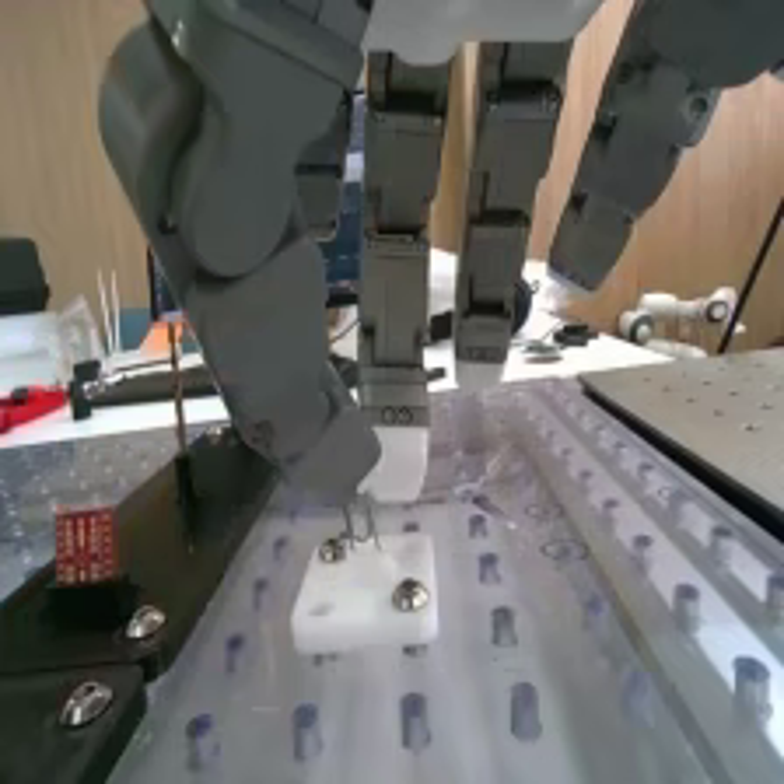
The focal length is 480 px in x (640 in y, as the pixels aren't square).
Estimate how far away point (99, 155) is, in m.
2.599
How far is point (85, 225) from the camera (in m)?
2.652
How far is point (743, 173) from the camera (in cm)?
249.3
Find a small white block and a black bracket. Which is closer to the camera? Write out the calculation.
Small white block: at (365, 603), depth ≈ 13.2 cm
Black bracket: at (194, 544), depth ≈ 17.6 cm
Comparison: 13.2 < 17.6
Closer: small white block
